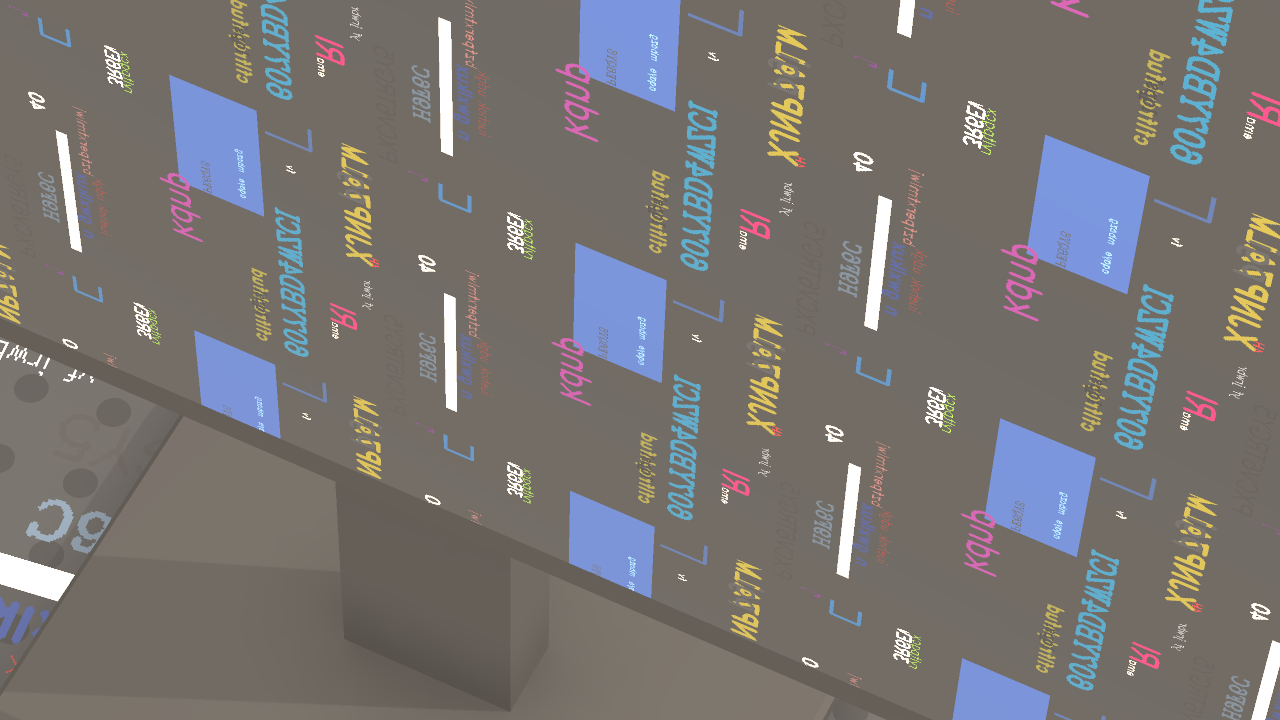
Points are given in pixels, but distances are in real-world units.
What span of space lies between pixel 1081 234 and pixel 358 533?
0.34 meters

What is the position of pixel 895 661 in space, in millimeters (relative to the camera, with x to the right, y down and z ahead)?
(67, 79, 1234)

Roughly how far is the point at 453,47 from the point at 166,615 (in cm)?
33.7

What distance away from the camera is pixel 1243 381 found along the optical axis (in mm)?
1066

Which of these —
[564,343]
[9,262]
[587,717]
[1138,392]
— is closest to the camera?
[1138,392]

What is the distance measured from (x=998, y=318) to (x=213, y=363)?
27.3cm

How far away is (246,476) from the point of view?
4.665 feet

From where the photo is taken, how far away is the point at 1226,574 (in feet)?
3.71

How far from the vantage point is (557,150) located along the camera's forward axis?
112.1cm

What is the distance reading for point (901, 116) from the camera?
104.8 centimetres

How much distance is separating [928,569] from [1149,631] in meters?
0.06

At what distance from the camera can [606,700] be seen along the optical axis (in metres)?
1.38

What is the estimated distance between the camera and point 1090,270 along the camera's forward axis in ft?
3.48

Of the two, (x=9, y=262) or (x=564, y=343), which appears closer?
(x=564, y=343)

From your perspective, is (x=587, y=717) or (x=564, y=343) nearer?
(x=564, y=343)

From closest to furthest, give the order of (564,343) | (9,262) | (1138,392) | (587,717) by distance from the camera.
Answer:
(1138,392) < (564,343) < (9,262) < (587,717)

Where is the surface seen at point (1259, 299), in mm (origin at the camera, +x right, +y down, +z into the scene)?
(137, -13, 1040)

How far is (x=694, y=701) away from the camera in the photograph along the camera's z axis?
1382 millimetres

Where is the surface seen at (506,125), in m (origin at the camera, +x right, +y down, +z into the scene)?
(-0.032, -0.056, 1.123)

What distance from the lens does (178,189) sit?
1215 millimetres

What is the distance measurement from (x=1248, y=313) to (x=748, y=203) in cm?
12.6

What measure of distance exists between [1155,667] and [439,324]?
0.20 m

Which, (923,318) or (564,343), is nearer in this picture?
(923,318)
